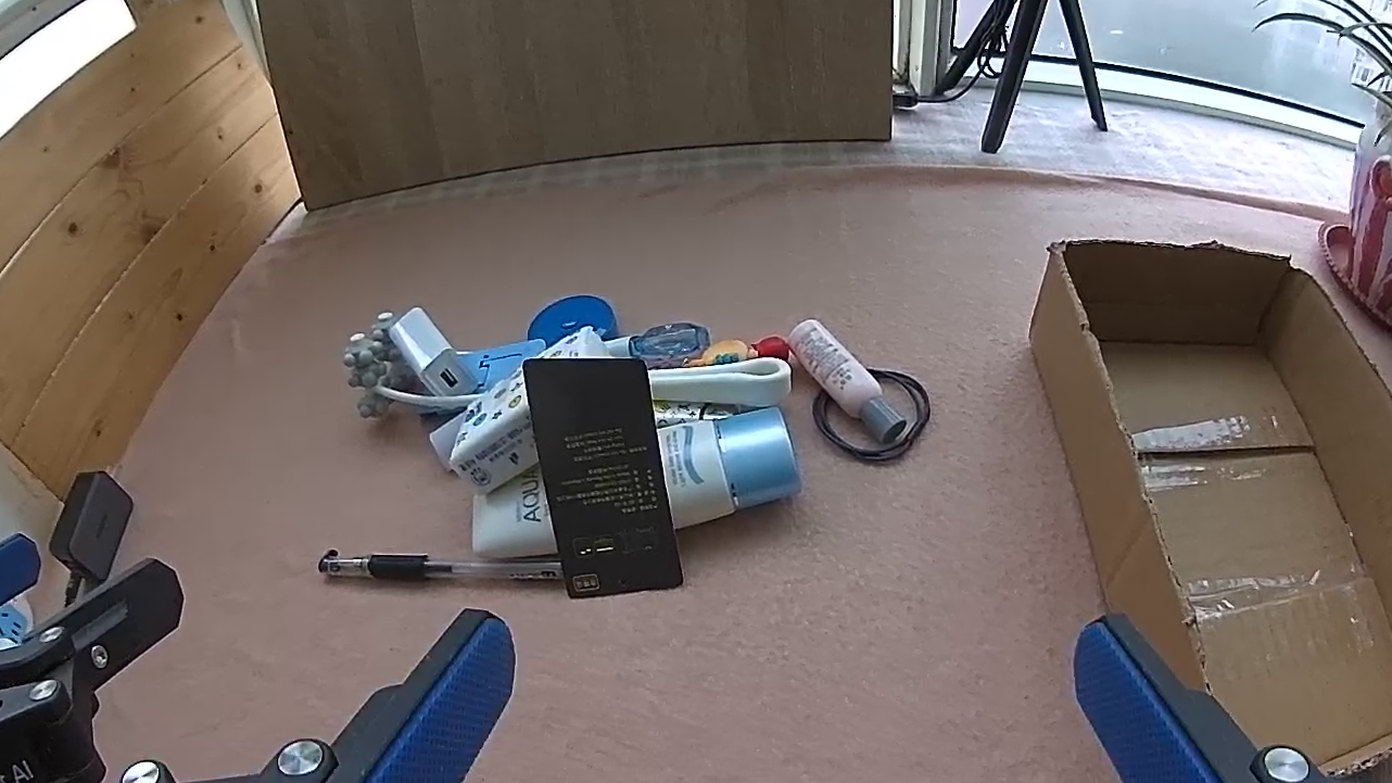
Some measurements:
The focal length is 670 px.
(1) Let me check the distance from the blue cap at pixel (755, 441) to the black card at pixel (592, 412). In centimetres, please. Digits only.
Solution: 6.6
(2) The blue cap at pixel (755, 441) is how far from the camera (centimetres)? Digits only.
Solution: 27.0
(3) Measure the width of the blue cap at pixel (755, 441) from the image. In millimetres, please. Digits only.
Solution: 29
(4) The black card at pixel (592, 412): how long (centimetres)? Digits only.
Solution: 9.4
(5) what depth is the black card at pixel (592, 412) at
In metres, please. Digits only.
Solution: 0.252
